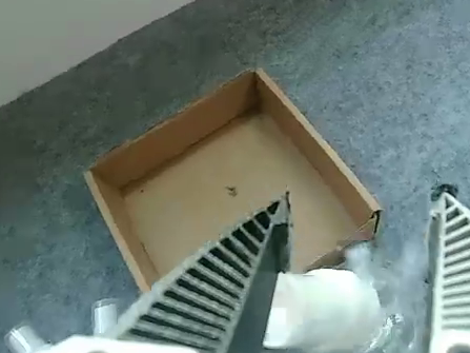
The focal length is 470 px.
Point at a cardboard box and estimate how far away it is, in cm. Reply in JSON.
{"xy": [170, 189], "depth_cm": 37.1}
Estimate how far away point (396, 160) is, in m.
0.368
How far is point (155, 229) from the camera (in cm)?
35.5
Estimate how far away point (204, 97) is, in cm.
36.8
